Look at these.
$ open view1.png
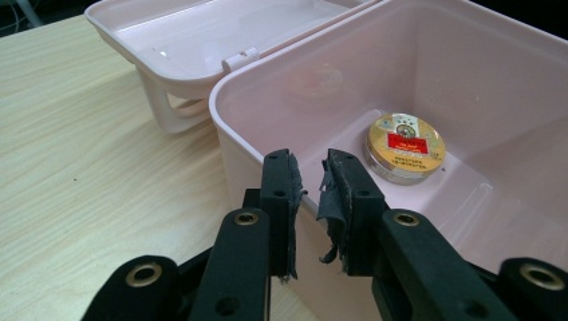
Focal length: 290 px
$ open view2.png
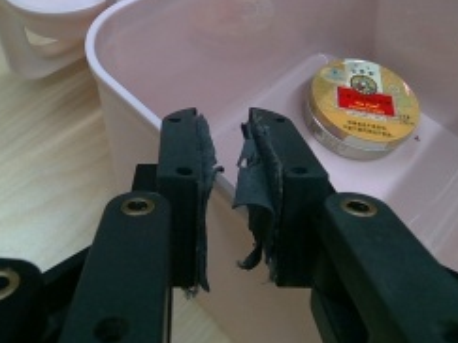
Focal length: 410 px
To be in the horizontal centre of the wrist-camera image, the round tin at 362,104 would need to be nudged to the left.
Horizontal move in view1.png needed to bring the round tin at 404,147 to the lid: left.
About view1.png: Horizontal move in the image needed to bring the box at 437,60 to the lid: left.
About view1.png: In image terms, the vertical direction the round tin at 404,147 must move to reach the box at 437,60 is up.
